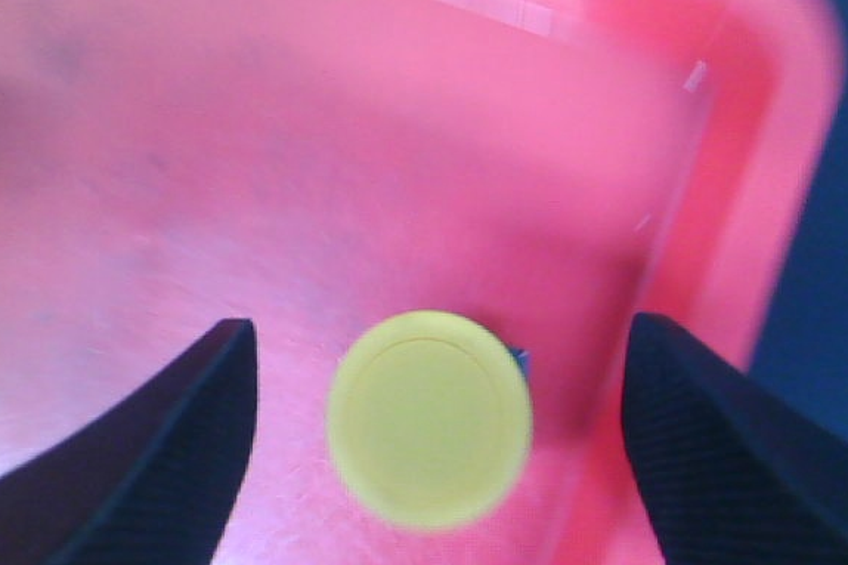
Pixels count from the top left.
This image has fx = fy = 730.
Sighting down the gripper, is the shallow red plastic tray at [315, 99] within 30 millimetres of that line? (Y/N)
N.
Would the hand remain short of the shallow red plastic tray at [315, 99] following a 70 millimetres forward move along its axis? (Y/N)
Y.
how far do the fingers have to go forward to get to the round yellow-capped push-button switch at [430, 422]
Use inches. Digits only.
0.5
